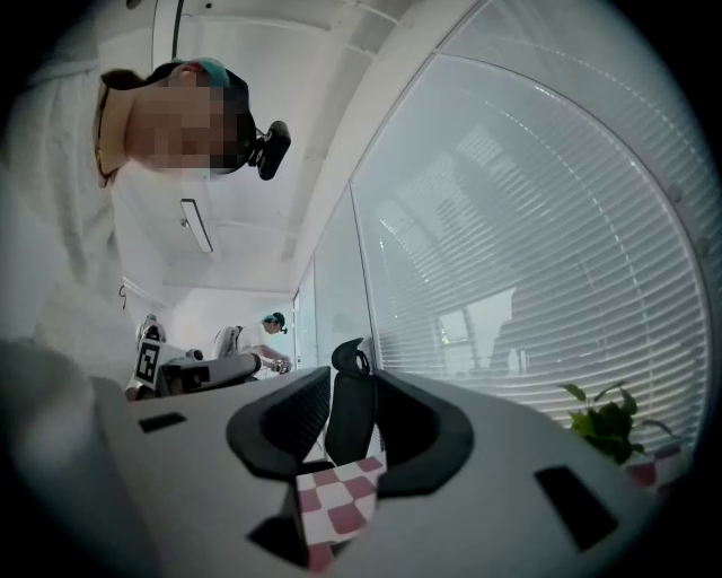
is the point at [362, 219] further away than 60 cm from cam yes
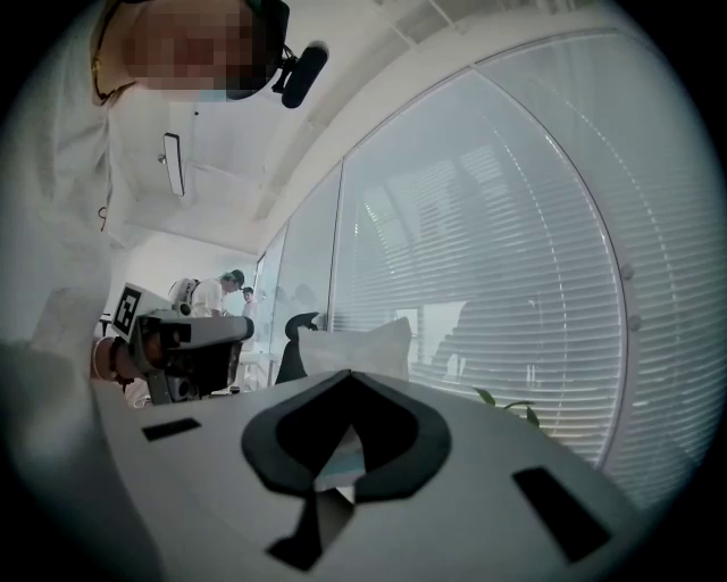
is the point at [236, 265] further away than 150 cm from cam yes
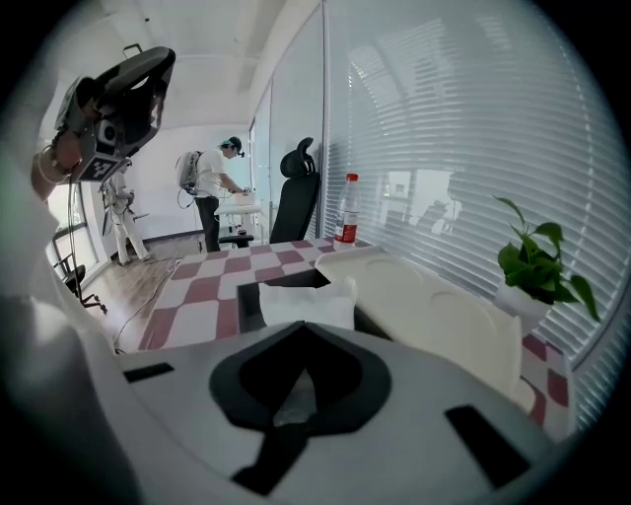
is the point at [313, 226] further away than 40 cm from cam yes
